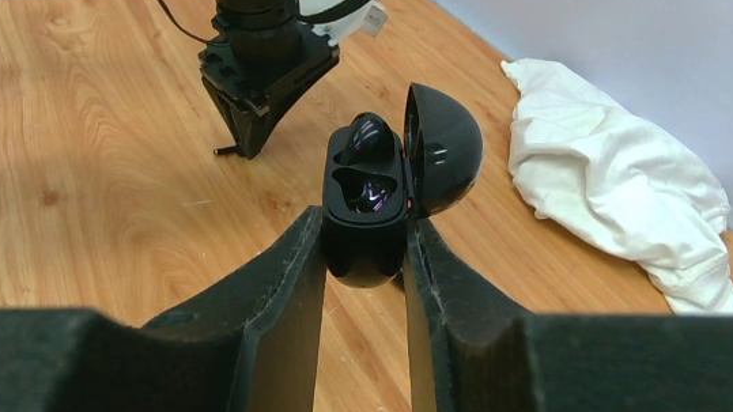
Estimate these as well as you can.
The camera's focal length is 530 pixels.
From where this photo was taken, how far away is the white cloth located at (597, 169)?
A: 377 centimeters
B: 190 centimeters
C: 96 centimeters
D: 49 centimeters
D: 49 centimeters

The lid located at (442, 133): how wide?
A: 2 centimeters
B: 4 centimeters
A: 2 centimeters

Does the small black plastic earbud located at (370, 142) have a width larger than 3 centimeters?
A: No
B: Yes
A: No

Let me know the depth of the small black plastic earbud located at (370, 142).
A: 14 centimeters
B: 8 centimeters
A: 14 centimeters

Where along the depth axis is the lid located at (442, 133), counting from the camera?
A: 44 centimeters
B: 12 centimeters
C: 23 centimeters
B: 12 centimeters

